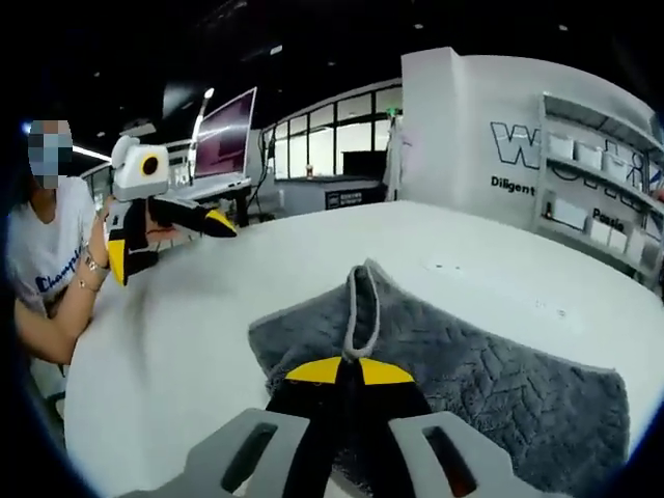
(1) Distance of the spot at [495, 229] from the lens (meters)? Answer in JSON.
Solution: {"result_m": 0.606}
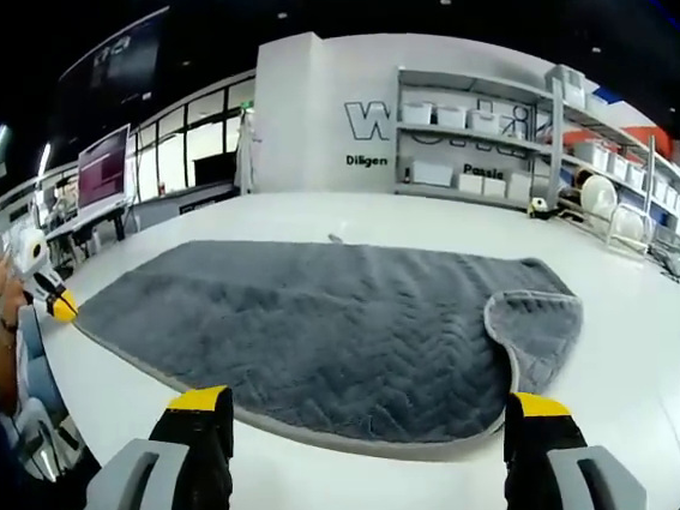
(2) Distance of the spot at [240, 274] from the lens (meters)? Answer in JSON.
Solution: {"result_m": 0.328}
